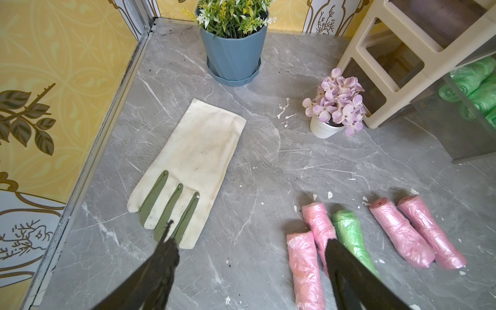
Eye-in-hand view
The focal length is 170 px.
To point right at the pink rolls near 305,268, the image-frame shift for the gripper is down.
In the gripper's forward direction, the gap from the tips to the pink rolls near 305,268 measures 3.5 inches.
The left/right displacement of the pink rolls near 305,268 relative to the tool tip is 3.2 inches right.
